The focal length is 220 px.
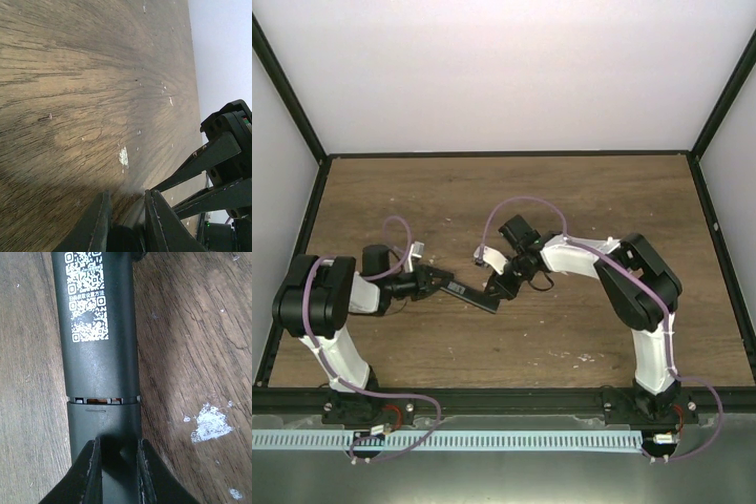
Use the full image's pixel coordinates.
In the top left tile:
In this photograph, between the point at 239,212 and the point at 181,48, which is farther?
the point at 181,48

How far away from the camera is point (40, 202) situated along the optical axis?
3.95 inches

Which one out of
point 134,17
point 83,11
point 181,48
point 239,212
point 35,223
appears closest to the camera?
point 35,223

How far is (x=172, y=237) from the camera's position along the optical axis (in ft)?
0.203

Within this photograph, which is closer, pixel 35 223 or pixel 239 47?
pixel 35 223

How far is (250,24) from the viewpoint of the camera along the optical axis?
687 millimetres

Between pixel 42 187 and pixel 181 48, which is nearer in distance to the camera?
pixel 42 187

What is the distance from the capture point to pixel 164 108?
1.048ft

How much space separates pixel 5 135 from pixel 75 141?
0.145 ft

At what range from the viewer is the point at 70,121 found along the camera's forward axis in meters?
0.124

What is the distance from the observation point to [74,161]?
125mm

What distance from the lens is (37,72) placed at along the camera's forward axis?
0.343ft

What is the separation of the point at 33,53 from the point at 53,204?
0.237 ft

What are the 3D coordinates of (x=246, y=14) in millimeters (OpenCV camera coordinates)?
(377, -348, 687)

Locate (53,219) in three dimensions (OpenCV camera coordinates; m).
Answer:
(-0.035, 0.045, 0.107)

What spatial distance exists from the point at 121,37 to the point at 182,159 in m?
0.274

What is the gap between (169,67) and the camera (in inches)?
14.77

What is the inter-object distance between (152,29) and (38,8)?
219mm

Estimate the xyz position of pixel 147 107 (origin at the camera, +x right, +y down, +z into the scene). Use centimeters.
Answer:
(2.5, -2.1, 25.1)

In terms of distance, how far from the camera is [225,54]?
726 millimetres

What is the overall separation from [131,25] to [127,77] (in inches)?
2.44

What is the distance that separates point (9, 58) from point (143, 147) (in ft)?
0.526

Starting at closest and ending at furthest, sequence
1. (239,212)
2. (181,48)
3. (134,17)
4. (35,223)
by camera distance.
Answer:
(35,223) → (239,212) → (134,17) → (181,48)
